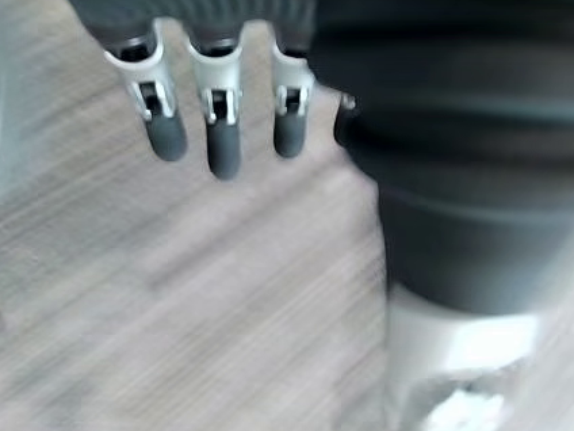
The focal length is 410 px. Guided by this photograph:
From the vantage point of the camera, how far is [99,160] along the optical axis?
0.58m

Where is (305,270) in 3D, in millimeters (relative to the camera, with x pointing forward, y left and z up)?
(784, -35, -105)

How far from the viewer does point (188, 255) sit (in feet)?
2.15

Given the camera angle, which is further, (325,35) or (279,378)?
(279,378)

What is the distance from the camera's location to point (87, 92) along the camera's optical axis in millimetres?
567

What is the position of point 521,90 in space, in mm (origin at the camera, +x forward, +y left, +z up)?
(122, -66, 35)

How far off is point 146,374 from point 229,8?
2.010 feet

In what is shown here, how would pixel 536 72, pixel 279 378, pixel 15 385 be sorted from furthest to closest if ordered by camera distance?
1. pixel 279 378
2. pixel 15 385
3. pixel 536 72

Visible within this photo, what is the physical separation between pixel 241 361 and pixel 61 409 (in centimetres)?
28.9

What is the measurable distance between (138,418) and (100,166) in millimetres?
393

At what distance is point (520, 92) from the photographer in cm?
12.3

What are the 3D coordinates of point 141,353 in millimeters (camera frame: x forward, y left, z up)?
(620, 227, -214)

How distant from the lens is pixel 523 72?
0.12 metres

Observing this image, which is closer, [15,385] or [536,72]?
[536,72]

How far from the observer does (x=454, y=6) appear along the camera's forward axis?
0.387 feet

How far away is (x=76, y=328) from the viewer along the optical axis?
57.0cm

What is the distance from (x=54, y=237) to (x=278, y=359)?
0.44m

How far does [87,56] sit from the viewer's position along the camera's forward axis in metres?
0.57

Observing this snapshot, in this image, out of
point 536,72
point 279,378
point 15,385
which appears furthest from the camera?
point 279,378

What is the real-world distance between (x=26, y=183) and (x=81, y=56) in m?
0.19

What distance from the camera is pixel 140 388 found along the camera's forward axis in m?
0.62

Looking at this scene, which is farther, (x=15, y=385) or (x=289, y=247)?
(x=289, y=247)

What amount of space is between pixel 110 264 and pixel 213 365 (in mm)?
247
